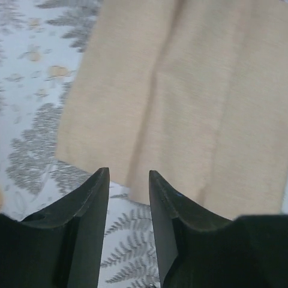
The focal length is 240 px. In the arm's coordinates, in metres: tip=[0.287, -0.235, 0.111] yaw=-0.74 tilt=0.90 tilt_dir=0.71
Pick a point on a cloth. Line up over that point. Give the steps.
Cloth: at (195, 108)
Spot straight below the gripper: (116, 164)
Error right in the image ≈ 0.085 m
Error up in the image ≈ 0.060 m
Image right, in the arm's axes = (cos(yaw), sin(yaw)) = (cos(-0.74), sin(-0.74)) = (0.738, -0.674)
Image up, in the arm's axes = (-sin(yaw), cos(yaw)) = (0.674, 0.738)
Move = error right × image right + error up × image up = 0.085 × (0.738, -0.674) + 0.060 × (0.674, 0.738) = (0.103, -0.013) m
Target = tip + move = (0.287, -0.235) + (0.103, -0.013) = (0.390, -0.248) m
Distance to move = √(0.103² + (-0.013)²) = 0.104 m
Lined up to begin with (within 0.02 m)? 0.104 ≥ 0.02, so no
